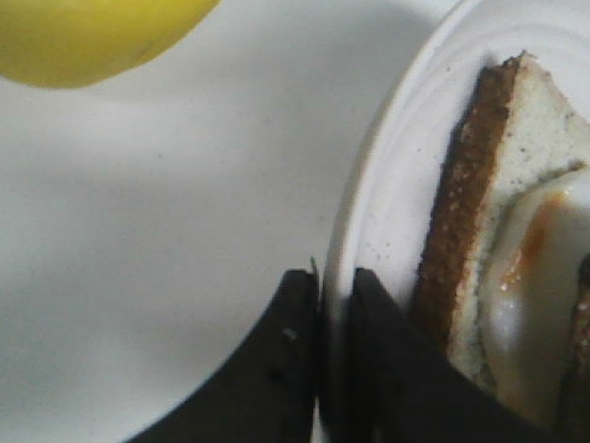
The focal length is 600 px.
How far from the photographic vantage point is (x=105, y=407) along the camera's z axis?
19.3cm

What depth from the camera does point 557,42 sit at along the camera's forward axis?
18.5 centimetres

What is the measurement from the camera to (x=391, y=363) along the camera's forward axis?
3.33 inches

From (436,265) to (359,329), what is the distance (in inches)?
2.42

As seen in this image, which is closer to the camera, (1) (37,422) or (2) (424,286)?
(2) (424,286)

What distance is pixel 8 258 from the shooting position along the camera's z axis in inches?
7.12

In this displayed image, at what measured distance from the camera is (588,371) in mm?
147

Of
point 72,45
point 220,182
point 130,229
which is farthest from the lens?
point 220,182

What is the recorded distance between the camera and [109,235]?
0.649 feet

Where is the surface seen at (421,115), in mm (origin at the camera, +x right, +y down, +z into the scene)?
(34, -29, 162)

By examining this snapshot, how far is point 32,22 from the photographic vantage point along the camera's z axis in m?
0.149

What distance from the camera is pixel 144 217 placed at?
8.07 inches

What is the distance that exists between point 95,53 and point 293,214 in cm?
10.6

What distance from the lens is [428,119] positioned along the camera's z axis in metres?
0.164

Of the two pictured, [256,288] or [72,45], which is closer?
[72,45]

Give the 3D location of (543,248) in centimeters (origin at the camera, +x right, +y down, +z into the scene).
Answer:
(6.3, 0.7, 15.2)

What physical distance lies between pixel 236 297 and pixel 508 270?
10.5 cm

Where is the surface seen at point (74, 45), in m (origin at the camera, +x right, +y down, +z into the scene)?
(-0.056, -0.045, 0.155)

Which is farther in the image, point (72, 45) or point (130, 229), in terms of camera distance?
point (130, 229)

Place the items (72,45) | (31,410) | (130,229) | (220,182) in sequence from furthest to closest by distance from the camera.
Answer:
(220,182)
(130,229)
(31,410)
(72,45)

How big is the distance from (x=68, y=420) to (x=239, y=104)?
0.119 m

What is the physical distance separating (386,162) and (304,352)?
0.236ft

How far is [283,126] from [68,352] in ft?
0.369
